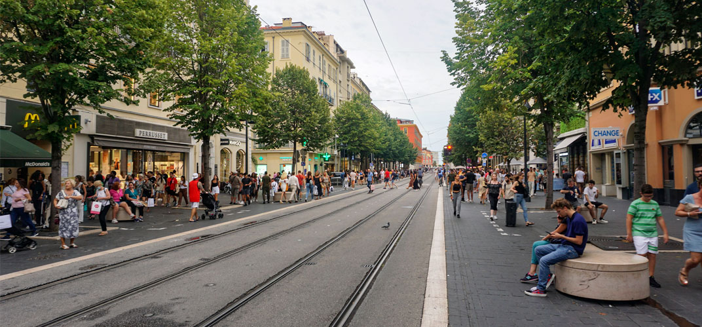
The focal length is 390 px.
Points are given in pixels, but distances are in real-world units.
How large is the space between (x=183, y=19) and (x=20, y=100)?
281 inches

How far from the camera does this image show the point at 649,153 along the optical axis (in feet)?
62.2

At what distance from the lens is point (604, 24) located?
8133mm

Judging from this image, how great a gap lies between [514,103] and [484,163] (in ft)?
87.4

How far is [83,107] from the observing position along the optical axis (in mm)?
18312

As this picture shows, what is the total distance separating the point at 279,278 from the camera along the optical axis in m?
6.33

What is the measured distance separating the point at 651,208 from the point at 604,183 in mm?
23187

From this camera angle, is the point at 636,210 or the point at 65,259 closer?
the point at 636,210

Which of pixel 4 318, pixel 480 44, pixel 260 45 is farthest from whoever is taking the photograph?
pixel 260 45

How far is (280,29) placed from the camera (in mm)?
49312

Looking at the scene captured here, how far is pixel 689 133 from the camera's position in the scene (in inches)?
663

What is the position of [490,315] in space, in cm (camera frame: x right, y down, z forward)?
(163, 177, 459)

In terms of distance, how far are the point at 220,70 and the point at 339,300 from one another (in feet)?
52.4

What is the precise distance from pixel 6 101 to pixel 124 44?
661 cm

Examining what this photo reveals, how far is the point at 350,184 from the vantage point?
38.5 meters

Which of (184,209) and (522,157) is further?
(522,157)

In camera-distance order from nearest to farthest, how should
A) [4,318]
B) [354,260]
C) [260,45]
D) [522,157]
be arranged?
[4,318] < [354,260] < [260,45] < [522,157]

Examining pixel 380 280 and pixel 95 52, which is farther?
pixel 95 52

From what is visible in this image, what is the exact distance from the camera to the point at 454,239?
32.2ft

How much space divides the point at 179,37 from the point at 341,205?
1085 cm

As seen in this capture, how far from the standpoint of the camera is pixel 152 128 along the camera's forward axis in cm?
2288

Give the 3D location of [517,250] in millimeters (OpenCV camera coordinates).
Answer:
(3590, 1862, 8484)

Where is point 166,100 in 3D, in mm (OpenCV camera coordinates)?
(-8439, -2878, 18031)
